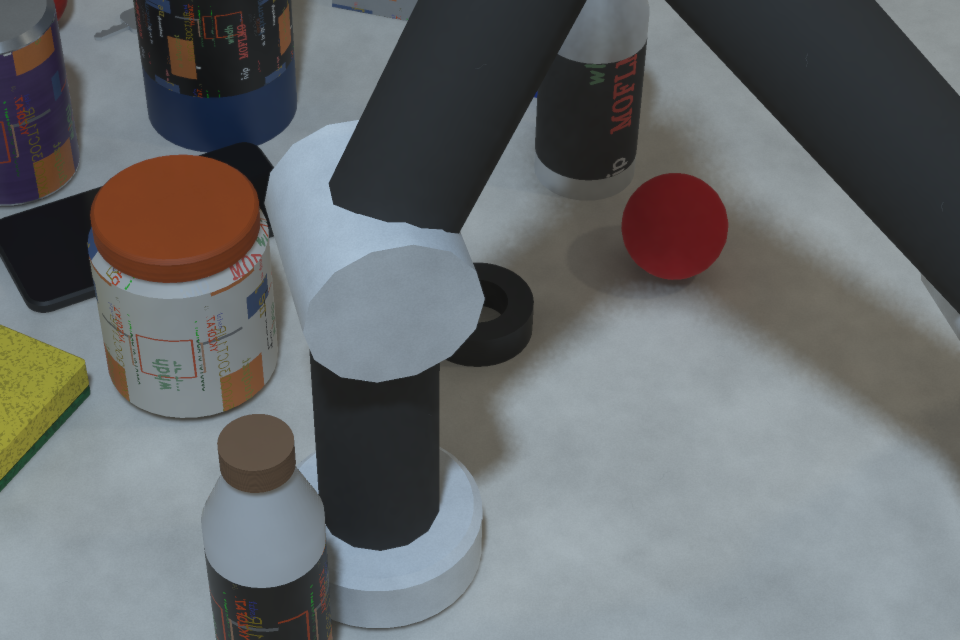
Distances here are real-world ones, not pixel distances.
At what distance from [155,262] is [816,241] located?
0.379m

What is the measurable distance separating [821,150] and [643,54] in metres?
0.347

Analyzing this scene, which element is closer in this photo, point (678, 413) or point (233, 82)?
point (678, 413)

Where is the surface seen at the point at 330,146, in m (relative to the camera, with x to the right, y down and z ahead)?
(-0.059, -0.069, 0.765)

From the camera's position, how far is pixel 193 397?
94.8 centimetres

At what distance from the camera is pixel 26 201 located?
1072 mm

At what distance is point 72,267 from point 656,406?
0.319 m

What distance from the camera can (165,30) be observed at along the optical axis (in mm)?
1060

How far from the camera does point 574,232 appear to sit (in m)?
1.070

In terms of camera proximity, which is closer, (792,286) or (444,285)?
(444,285)

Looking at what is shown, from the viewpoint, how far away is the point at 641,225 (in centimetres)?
101.1

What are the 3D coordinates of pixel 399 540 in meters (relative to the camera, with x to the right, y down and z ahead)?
(-0.036, 0.098, 0.862)

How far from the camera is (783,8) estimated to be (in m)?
0.668

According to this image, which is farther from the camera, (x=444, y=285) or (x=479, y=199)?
(x=479, y=199)

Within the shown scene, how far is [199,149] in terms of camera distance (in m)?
1.113

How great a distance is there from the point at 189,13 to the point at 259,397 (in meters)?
0.221

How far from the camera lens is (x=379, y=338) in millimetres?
753

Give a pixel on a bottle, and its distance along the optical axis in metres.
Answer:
[265, 538], 0.766 metres
